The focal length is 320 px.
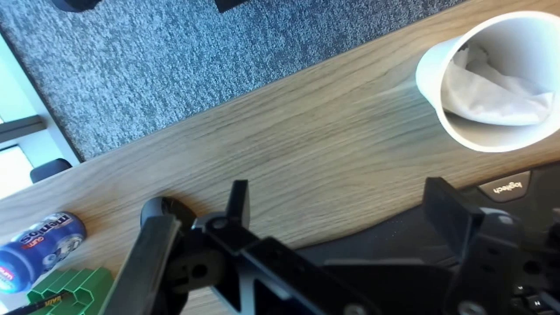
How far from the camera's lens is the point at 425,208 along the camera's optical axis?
0.160m

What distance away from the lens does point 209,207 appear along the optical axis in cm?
39.8

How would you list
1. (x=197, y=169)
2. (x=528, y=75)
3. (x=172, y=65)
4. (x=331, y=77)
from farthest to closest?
(x=172, y=65), (x=197, y=169), (x=331, y=77), (x=528, y=75)

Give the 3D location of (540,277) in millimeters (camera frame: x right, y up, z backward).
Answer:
(92, -42, -113)

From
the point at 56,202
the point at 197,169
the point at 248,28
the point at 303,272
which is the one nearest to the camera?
the point at 303,272

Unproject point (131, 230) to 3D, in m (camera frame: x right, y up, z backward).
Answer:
(-0.196, -0.098, -0.427)

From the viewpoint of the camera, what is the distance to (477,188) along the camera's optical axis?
323mm

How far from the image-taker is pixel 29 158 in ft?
4.208

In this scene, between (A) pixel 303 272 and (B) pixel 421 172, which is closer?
(A) pixel 303 272

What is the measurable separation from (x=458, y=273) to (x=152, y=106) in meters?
1.207

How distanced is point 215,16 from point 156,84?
0.316 metres

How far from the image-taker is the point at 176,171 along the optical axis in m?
0.388

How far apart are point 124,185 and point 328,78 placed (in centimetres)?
28.2

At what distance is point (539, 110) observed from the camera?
0.703 ft

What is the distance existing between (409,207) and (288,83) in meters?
0.191

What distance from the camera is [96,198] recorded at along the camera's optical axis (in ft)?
1.371

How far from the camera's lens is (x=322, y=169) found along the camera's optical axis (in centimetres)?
35.9

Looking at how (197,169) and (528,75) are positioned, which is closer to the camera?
(528,75)

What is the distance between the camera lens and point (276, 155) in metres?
0.362

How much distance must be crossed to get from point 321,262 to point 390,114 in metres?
0.187

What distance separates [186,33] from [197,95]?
20.2 centimetres

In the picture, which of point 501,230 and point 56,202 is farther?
point 56,202

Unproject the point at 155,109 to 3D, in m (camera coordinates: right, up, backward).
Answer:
(-0.448, 0.173, -1.162)
